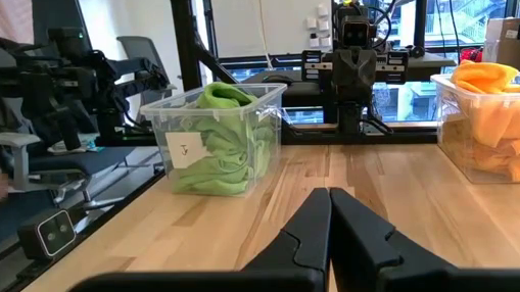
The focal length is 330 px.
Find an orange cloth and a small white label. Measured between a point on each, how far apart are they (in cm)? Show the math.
Orange cloth: pixel (509, 126), depth ≈ 48.5 cm
Small white label: pixel (186, 145), depth ≈ 54.2 cm
Offset in the image plane ≈ 49.5 cm
Depth offset = 54.2 - 48.5 = 5.7 cm
Total distance = √(offset in the image plane² + depth offset²) = √(49.5² + 5.7²) = 49.8 cm
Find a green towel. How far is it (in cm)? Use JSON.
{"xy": [218, 175], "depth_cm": 55.4}
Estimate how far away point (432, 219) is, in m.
0.448
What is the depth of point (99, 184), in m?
2.328
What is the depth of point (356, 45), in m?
0.592
